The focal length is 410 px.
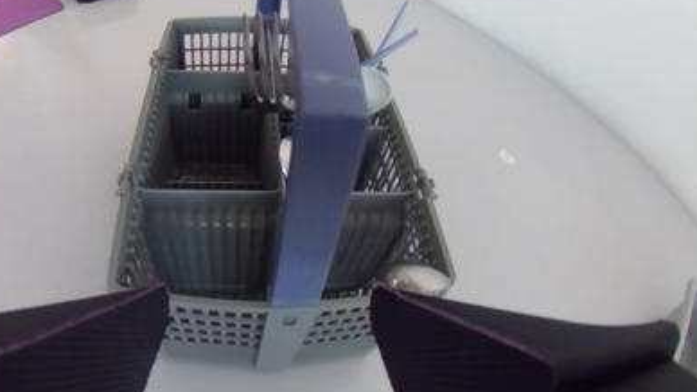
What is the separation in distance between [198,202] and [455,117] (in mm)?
347

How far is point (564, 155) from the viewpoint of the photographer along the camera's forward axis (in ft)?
1.58

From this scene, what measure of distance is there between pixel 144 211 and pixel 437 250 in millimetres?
147

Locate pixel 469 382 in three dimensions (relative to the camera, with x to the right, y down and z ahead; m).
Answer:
(0.025, 0.036, 0.072)

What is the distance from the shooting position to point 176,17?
0.48m

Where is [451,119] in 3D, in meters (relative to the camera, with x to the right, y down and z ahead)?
(0.122, -0.087, 0.461)

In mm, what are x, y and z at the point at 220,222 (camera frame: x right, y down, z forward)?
(-66, 14, 205)

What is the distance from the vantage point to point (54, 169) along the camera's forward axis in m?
0.29

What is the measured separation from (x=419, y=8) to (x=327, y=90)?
641 millimetres

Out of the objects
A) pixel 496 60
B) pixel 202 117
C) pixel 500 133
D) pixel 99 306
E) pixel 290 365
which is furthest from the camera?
pixel 496 60

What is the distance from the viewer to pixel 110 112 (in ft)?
1.14

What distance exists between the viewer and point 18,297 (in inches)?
8.59

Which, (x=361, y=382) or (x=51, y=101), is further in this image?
(x=51, y=101)

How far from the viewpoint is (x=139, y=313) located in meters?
0.08

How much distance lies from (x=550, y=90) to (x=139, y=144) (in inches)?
23.77

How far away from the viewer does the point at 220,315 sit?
0.18m

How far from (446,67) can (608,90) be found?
291 millimetres

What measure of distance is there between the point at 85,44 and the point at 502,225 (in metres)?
0.53

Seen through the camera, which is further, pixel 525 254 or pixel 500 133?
pixel 500 133

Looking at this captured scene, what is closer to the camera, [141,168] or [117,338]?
[117,338]

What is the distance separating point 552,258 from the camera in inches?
14.41

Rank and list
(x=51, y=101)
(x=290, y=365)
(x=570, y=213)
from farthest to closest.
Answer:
1. (x=570, y=213)
2. (x=51, y=101)
3. (x=290, y=365)

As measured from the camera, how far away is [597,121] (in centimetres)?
57.3
